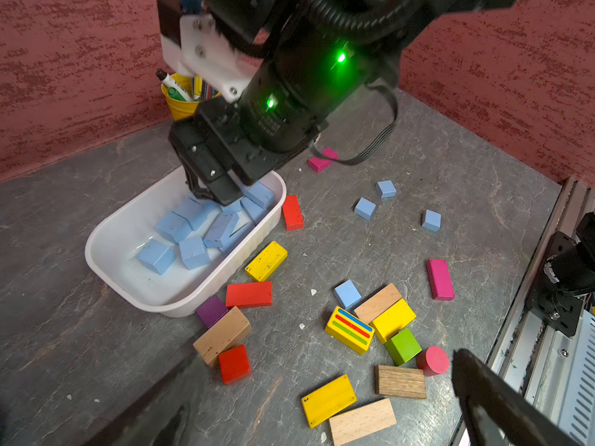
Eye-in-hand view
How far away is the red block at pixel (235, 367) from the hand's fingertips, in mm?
238

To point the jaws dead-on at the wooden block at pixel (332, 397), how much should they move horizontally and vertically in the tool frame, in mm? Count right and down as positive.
5, 214

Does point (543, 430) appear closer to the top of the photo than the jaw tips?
no

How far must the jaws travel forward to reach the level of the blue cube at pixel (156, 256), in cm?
21.9

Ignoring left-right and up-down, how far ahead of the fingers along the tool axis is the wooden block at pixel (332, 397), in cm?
11.1

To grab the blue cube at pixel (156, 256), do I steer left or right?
left

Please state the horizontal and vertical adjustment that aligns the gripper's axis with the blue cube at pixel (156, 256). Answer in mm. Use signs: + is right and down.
-232, 105

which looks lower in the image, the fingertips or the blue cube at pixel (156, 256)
the fingertips

